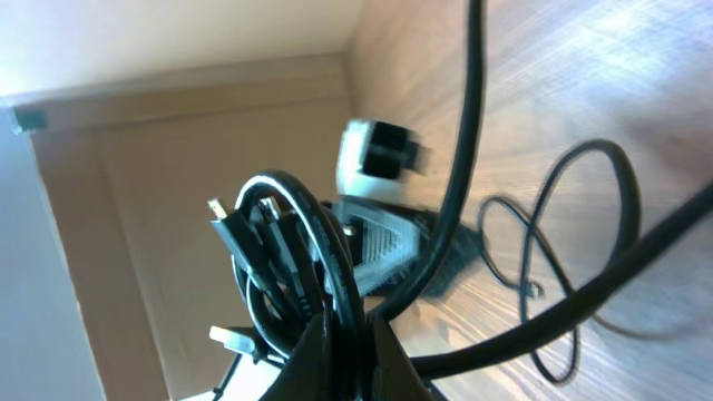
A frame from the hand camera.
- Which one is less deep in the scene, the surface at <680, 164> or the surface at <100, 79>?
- That would be the surface at <680, 164>.
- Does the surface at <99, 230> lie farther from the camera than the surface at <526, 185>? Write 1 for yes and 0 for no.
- 1
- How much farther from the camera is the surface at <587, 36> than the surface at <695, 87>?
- By about 6 centimeters.
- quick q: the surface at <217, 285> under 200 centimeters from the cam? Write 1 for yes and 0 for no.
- 1
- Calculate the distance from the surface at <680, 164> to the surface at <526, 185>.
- About 15 centimeters.
